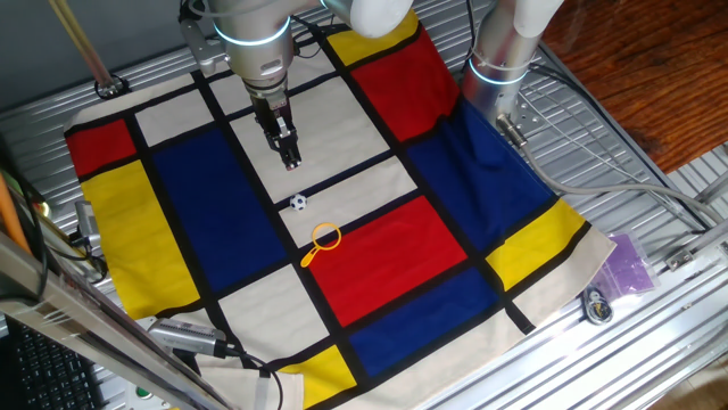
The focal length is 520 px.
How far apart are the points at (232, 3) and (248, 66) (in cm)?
10.8
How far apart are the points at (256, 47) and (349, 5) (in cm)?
14.4
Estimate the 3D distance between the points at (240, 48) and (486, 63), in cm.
54.4
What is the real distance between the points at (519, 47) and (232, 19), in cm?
57.6
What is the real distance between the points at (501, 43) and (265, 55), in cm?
49.8
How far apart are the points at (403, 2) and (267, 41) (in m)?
0.184
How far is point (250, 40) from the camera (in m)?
0.673
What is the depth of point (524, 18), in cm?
91.5
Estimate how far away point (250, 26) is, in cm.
65.3
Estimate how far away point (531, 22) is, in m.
0.928
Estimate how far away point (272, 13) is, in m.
0.651
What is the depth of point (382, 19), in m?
0.634
